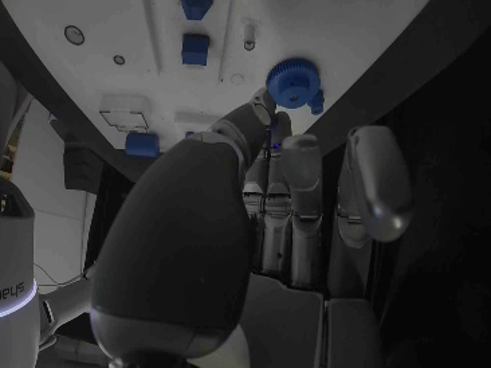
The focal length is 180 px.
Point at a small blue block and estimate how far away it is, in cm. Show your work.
Pixel: (196, 47)
Edges: (193, 63), (196, 35)
Span in the image = sqrt((196 - 193)^2 + (63 - 35)^2) = 28 px
Actual span: about 2.0 cm
Distance = focal length * actual span / span in the image = 180 * 2.0 / 28 = 12.9 cm
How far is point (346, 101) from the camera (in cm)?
19.8
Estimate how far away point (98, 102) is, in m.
0.219
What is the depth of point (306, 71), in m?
0.151
